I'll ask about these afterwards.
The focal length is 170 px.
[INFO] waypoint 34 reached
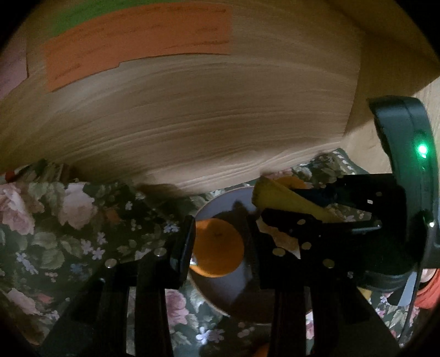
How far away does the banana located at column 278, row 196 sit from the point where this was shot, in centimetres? I'd say 15.2 centimeters.
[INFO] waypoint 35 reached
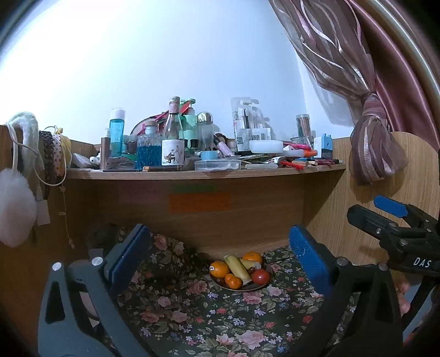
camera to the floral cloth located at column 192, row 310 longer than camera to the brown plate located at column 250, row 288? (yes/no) No
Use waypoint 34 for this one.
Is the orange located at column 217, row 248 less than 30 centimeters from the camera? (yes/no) Yes
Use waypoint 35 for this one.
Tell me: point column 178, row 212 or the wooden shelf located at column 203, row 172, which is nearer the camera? It's the wooden shelf located at column 203, row 172.
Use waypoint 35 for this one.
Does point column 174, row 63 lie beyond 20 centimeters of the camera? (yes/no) Yes
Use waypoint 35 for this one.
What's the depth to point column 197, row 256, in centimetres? Its depth is about 53.3 centimeters.
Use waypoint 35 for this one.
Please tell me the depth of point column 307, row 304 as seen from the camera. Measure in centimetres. Depth: 28.4 centimeters.
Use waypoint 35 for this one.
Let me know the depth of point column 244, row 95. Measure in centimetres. Approximately 56.7 centimeters.
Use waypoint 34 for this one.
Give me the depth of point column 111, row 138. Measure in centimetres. 15.8 centimeters or so.
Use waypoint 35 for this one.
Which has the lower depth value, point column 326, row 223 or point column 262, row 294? It's point column 262, row 294.
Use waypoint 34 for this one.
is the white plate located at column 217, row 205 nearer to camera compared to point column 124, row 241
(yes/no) No
